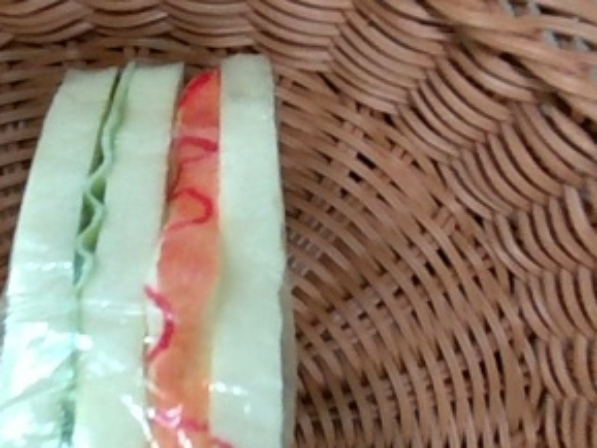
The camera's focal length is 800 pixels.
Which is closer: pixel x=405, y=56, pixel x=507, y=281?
Pixel x=405, y=56
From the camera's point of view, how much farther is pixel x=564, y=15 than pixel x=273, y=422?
22mm
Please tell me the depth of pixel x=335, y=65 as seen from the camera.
187mm
